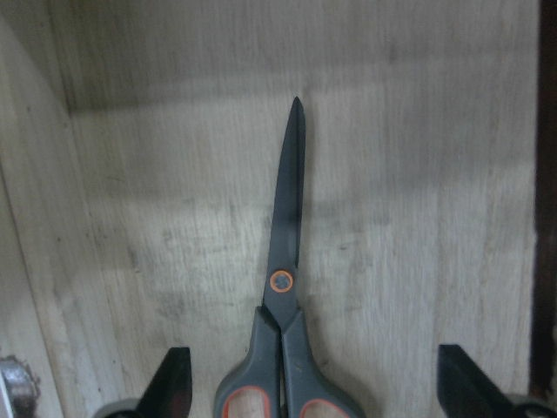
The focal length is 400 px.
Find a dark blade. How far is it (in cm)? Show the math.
Location: (287, 215)
Opposite edges: (278, 321), (292, 103)
Apparent size = sqrt((292 - 278)**2 + (321 - 103)**2) = 218 px
Actual size ~ 10.0 cm
Depth = focal length * actual size / apparent size = 400 * 10.0 / 218 = 18.3 cm
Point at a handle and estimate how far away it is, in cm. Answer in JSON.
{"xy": [258, 374], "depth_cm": 19.6}
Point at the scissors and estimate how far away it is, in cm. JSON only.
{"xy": [279, 346], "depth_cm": 19.5}
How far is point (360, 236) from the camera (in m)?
0.188
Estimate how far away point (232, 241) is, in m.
0.190
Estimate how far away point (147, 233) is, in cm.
18.9
